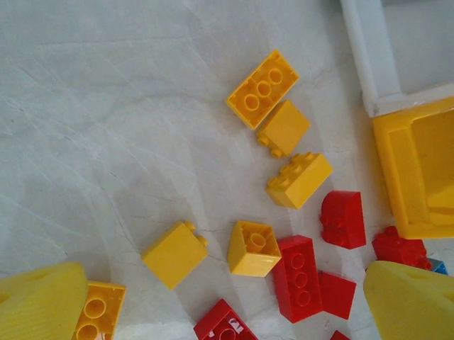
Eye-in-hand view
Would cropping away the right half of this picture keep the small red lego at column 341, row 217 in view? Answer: No.
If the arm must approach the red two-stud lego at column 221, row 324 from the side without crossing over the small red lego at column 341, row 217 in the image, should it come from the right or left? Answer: Left.
